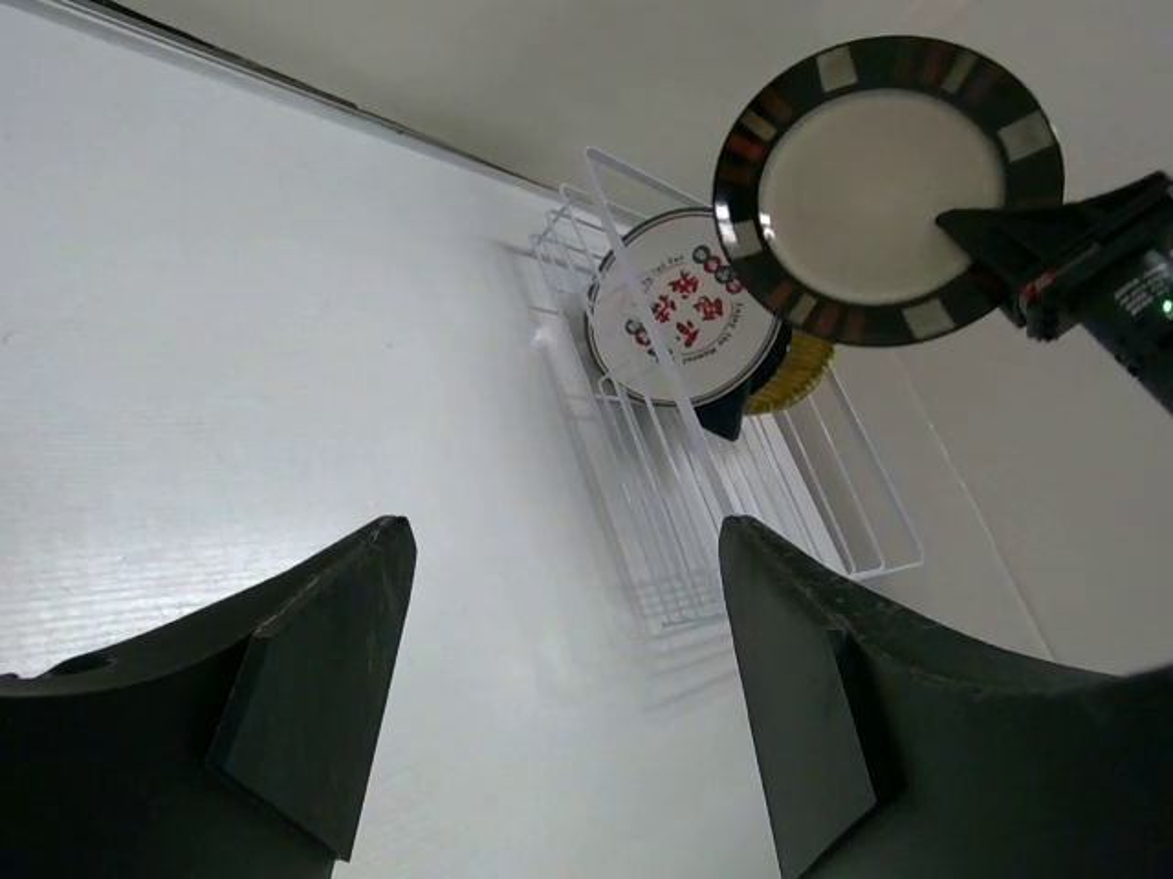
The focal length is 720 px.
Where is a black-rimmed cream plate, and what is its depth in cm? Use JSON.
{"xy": [886, 132], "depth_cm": 50.0}
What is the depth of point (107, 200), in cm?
39.7
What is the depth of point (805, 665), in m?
0.093
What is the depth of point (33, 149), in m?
0.381
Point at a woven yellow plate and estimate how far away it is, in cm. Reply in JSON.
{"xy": [803, 367], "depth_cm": 67.1}
